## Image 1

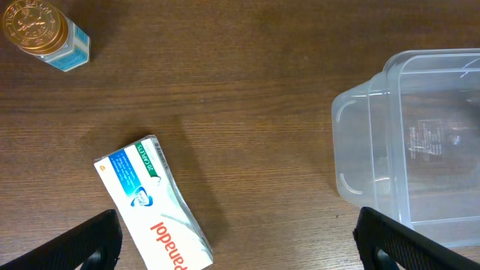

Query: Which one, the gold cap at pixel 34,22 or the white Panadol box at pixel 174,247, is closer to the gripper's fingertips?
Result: white Panadol box
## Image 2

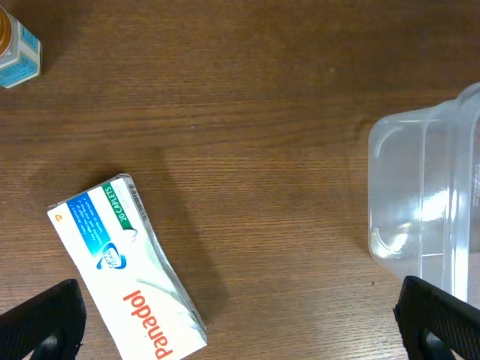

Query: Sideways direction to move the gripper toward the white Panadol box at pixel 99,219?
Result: left
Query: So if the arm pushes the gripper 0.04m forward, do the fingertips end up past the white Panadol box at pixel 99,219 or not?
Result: no
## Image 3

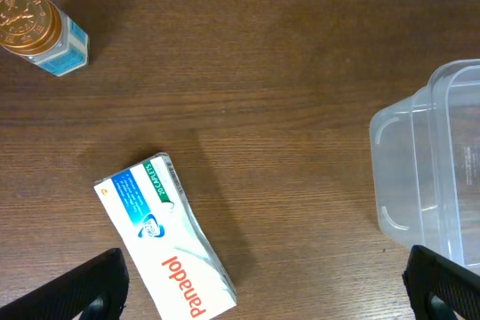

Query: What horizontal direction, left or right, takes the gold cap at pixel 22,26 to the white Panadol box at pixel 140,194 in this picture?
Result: right
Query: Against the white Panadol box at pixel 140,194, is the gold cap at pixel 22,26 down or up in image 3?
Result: up
